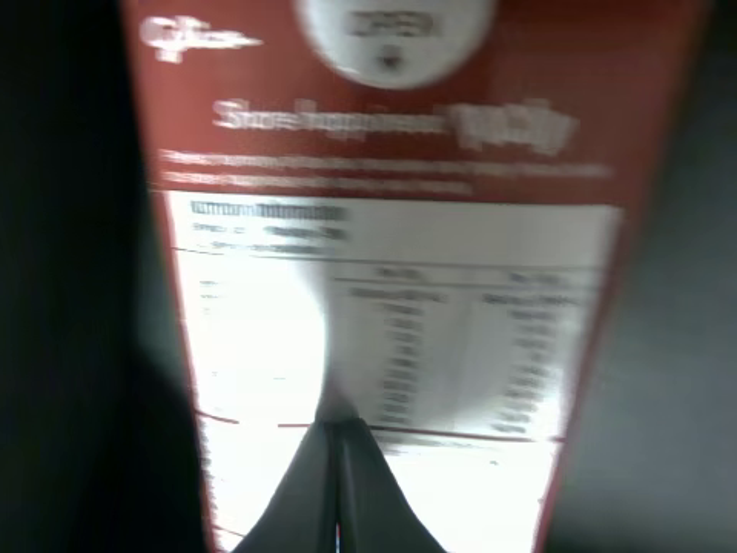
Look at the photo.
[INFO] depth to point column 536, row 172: 7.7 centimeters
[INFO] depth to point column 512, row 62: 7.0 centimeters
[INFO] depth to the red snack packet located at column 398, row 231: 8.1 centimeters
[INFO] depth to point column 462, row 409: 9.6 centimeters
